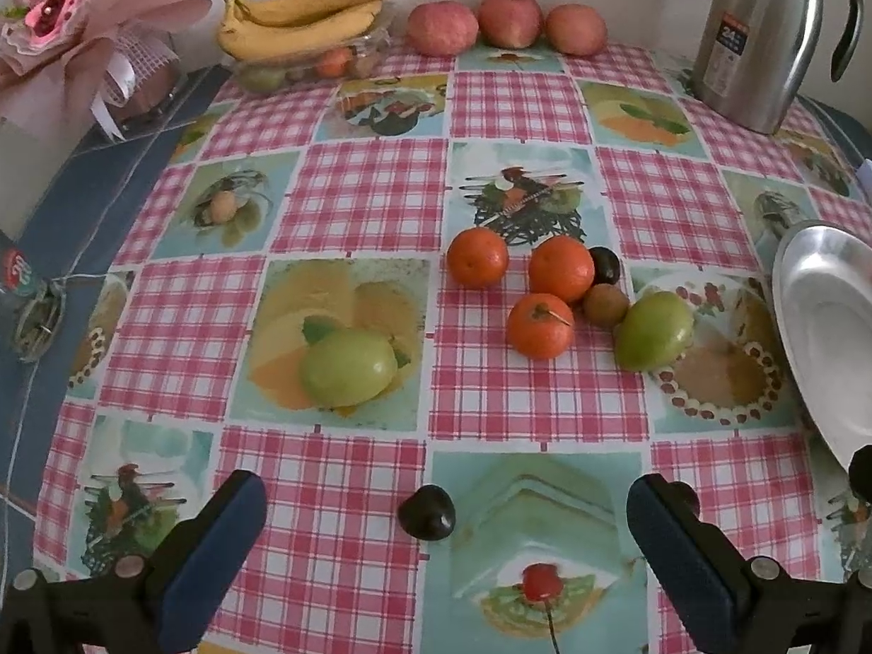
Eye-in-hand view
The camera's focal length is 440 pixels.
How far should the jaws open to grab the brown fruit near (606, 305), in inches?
That'd be about 1.0 in.
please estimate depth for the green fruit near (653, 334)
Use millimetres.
The camera is 217 mm from the green fruit near (653, 334).
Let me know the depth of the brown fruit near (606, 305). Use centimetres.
Its depth is about 23.6 cm.
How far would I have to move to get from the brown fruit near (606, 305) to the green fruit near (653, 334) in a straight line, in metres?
roughly 0.033 m
